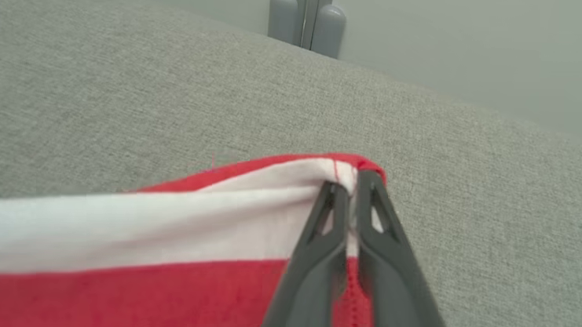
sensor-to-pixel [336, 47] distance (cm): 55.5
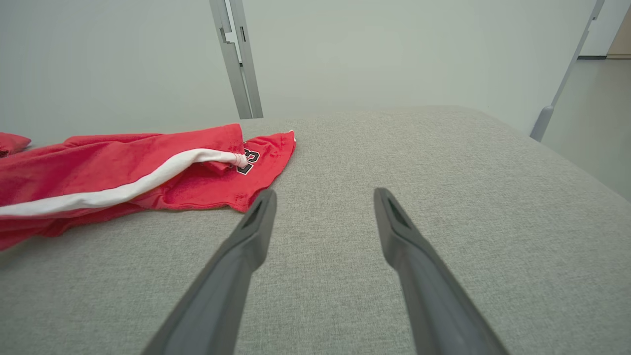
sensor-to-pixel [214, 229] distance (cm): 22.7
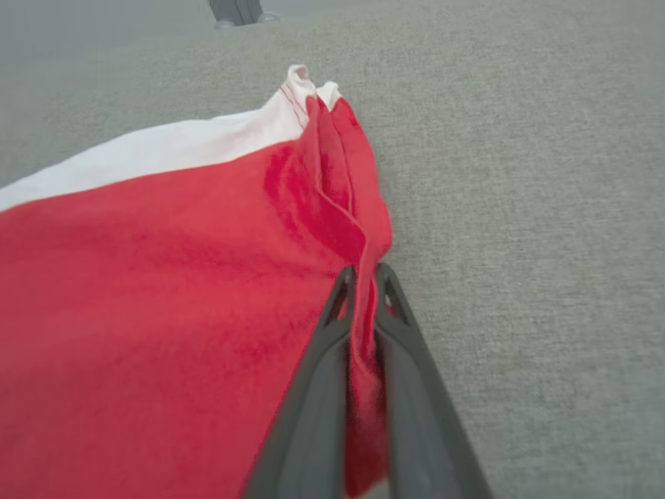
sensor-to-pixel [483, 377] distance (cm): 10.9
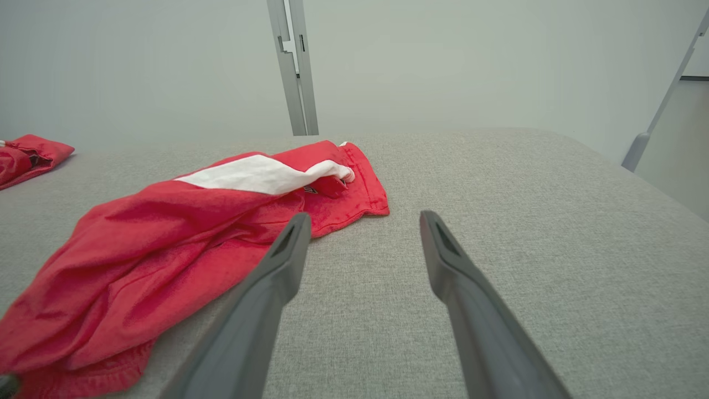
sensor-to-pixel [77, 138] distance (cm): 79.9
